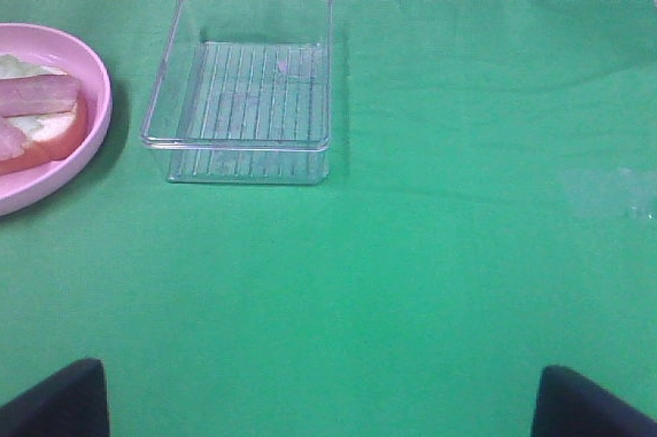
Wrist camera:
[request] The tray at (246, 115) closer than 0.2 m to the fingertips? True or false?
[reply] false
